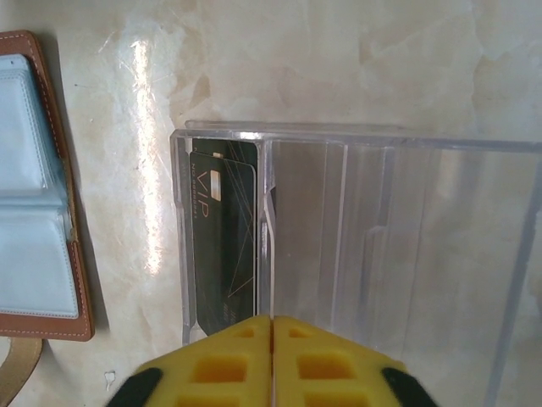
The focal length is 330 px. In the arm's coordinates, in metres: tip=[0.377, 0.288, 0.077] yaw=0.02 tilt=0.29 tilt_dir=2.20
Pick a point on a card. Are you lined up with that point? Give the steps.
Card: at (224, 246)
Going straight down, the gripper lands at: (295, 253)
Offset right in the image ≈ -0.024 m
Offset up in the image ≈ 0.013 m
Image right, in the arm's axes = (cos(yaw), sin(yaw)) = (cos(0.02), sin(0.02)) = (1.000, 0.020)
Image up, in the arm's axes = (-sin(yaw), cos(yaw)) = (-0.020, 1.000)
Move = offset right * image right + offset up * image up = -0.024 * (1.000, 0.020) + 0.013 * (-0.020, 1.000) = (-0.024, 0.013) m
Goal = tip + move = (0.377, 0.288) + (-0.024, 0.013) = (0.353, 0.301) m
Length of the move = sqrt((-0.024)^2 + 0.013^2) = 0.027 m
Lined up (within 0.02 m)? 0.027 >= 0.02, so no
